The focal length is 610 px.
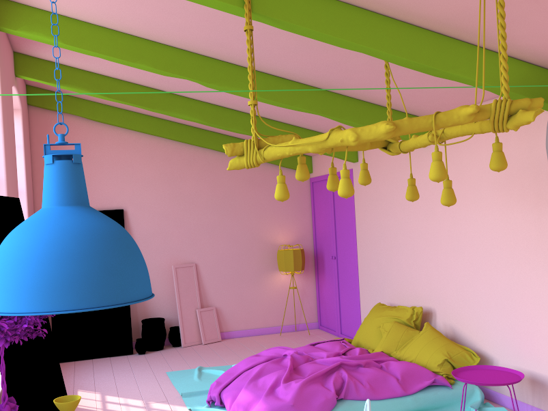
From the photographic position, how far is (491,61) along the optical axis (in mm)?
4760

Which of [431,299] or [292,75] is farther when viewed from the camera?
[431,299]

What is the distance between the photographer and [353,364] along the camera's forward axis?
5874 millimetres

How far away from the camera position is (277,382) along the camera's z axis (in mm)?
5767

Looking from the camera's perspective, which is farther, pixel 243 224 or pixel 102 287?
pixel 243 224

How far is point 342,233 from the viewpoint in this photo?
9.28m

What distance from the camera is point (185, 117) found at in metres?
7.90

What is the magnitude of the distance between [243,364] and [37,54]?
4.40 metres

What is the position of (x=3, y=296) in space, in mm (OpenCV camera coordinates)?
(-770, 260, 1685)

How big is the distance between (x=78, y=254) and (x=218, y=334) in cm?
816

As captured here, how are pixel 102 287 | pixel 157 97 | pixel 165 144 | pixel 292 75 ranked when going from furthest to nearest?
pixel 165 144 → pixel 157 97 → pixel 292 75 → pixel 102 287

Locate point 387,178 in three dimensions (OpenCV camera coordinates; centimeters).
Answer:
(145, -34, 785)

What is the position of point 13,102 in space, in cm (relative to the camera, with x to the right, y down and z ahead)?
(-342, -135, 786)

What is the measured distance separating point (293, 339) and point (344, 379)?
3.87m

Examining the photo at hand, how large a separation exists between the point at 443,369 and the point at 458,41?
3160 mm

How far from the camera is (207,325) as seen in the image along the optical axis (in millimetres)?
9558

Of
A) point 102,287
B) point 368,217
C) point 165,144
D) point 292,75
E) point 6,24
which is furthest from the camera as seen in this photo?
point 165,144

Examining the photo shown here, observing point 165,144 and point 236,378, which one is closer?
point 236,378

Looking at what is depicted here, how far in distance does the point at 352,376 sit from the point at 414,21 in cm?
326

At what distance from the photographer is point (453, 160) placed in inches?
255

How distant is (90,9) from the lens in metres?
5.43

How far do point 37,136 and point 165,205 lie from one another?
7.21ft

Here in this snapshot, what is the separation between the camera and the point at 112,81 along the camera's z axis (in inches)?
300
